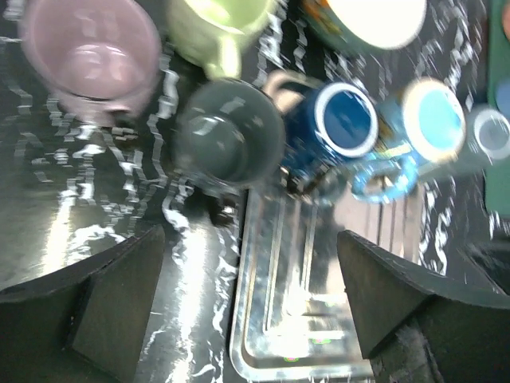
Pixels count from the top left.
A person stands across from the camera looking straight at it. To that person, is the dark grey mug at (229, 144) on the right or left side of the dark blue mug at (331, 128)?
right
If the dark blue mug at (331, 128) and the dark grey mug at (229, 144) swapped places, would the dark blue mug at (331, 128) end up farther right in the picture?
no
